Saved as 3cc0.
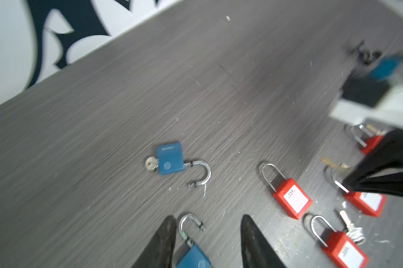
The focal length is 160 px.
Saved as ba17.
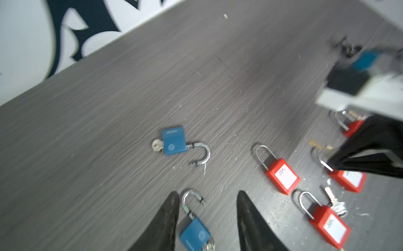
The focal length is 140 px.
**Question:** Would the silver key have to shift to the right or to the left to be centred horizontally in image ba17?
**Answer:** left

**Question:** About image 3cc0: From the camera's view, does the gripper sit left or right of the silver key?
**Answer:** left

